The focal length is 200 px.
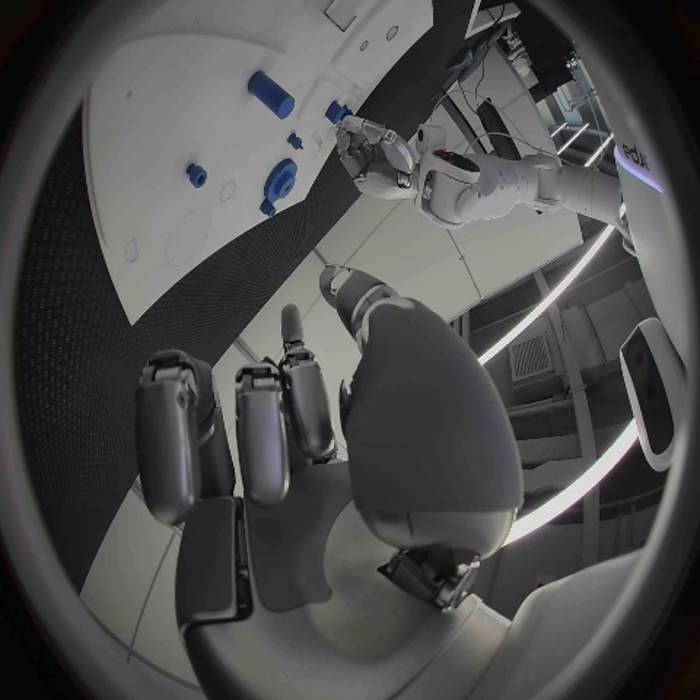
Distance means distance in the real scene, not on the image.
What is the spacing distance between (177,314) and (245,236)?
16.3 centimetres

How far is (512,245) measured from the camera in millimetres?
1094

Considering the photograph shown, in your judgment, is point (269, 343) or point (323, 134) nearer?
point (323, 134)

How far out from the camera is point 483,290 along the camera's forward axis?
130.9 centimetres

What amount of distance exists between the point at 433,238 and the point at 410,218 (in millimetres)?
210

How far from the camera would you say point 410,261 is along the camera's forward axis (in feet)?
4.51

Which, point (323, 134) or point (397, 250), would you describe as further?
point (397, 250)

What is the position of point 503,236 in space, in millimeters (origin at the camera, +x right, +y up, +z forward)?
(1205, 676, 1099)

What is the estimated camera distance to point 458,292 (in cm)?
136.6

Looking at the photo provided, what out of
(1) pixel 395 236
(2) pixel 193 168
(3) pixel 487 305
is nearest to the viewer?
(2) pixel 193 168

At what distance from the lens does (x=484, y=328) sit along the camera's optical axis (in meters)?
2.44

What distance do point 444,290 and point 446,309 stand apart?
0.13 metres

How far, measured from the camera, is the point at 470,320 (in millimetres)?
2518

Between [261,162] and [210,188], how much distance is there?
75 mm

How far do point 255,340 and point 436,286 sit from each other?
52.47 inches

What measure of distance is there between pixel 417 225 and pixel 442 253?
248 millimetres

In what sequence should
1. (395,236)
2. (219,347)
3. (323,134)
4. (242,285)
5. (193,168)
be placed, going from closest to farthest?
(193,168)
(323,134)
(242,285)
(219,347)
(395,236)

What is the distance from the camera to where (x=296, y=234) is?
0.59 meters

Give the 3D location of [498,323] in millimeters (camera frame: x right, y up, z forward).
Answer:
(2293, 313, 2393)

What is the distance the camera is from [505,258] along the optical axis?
1151mm

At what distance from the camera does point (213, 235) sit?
0.701ft

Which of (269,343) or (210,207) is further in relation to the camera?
(269,343)

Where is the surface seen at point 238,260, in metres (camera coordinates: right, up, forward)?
(-0.213, 0.145, 0.354)
